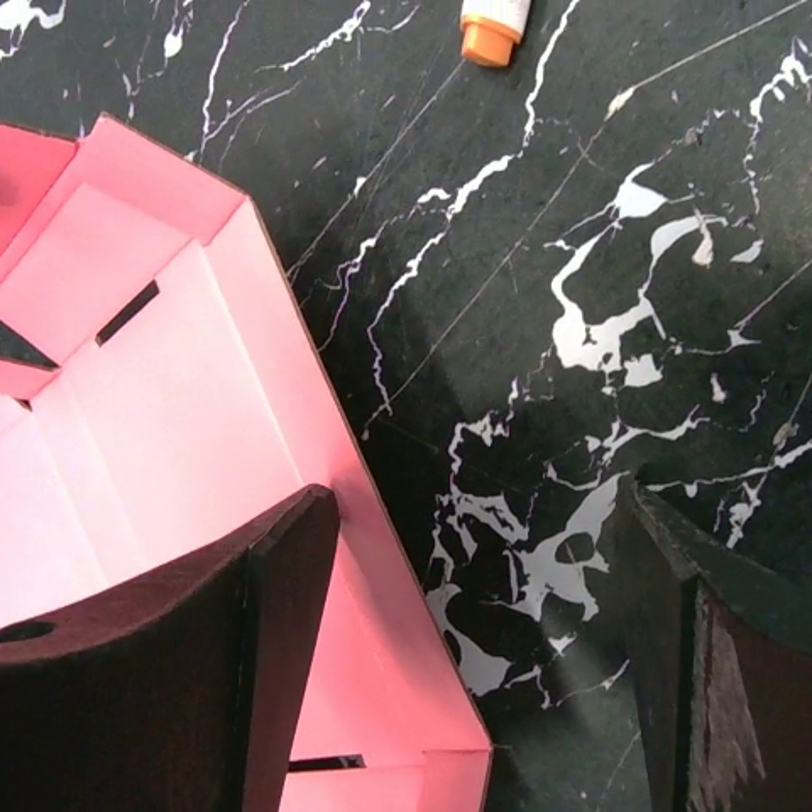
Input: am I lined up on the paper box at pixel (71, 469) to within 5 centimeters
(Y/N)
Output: N
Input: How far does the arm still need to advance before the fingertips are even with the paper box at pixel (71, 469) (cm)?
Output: 3.9 centimeters
